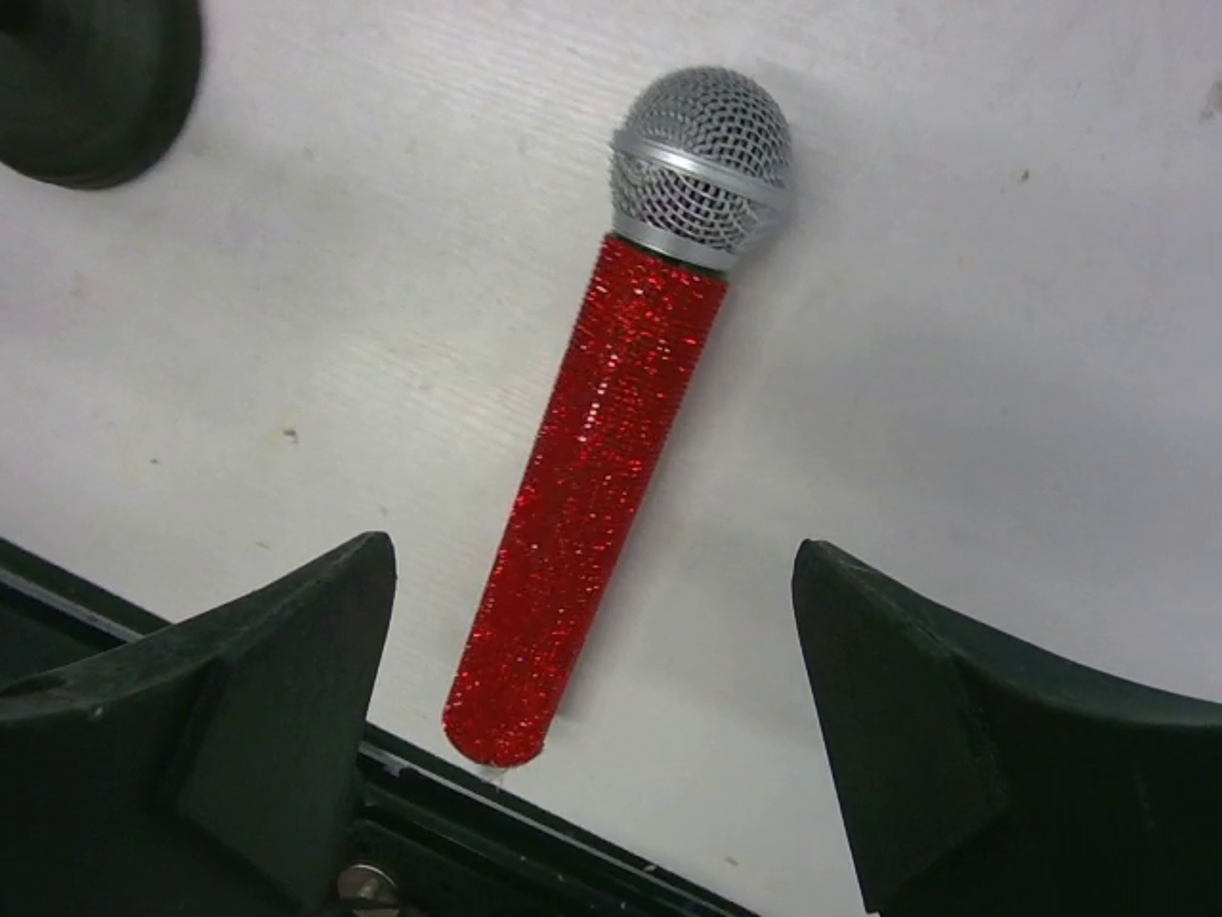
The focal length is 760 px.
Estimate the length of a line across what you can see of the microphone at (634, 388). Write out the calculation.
Real size ~ 22.7 cm
Opposite edges: (525, 760), (728, 71)
Size in pixels = sqrt((728 - 525)**2 + (760 - 71)**2) = 718 px
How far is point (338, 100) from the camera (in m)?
0.250
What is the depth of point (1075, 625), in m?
0.244
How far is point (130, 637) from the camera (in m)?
0.333
